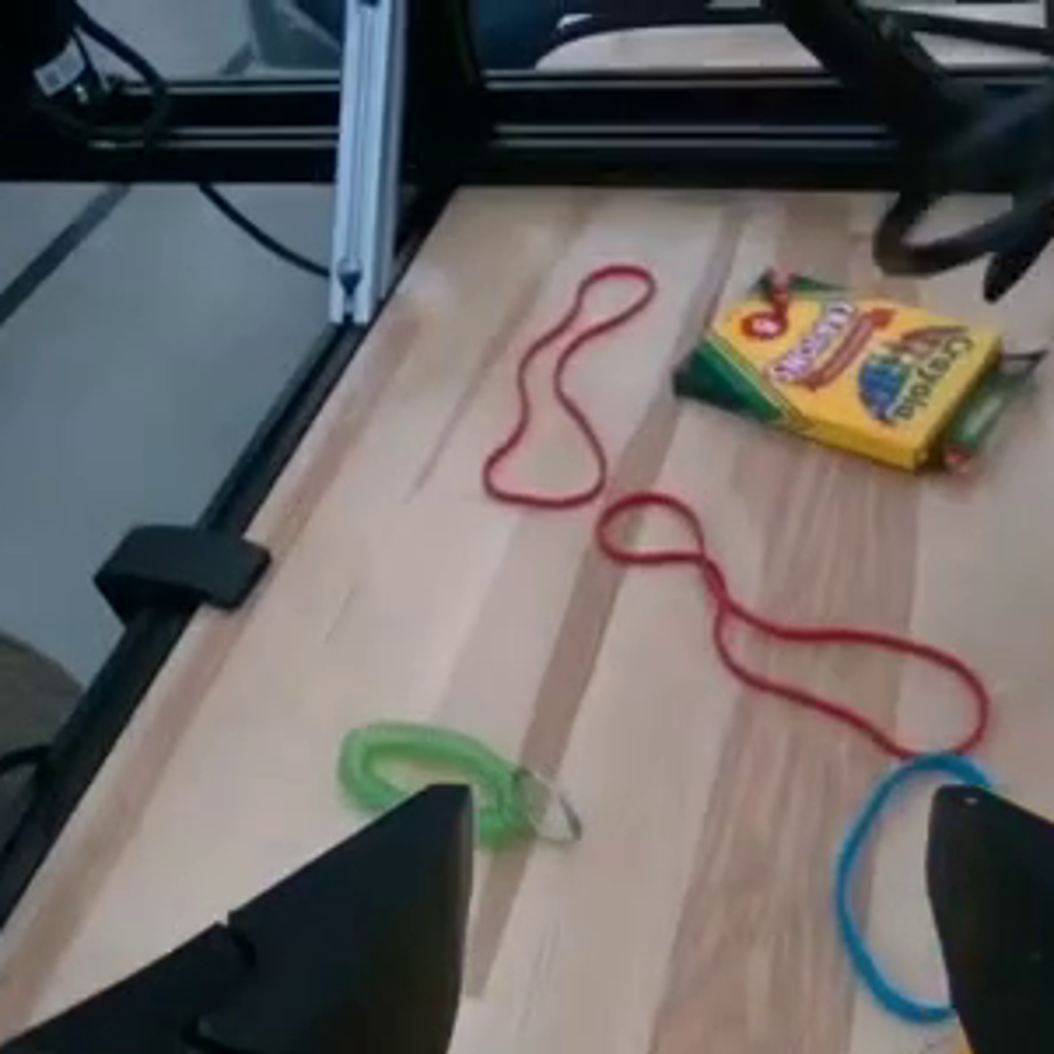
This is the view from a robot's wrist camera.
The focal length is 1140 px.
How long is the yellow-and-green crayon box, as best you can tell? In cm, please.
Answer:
10.6
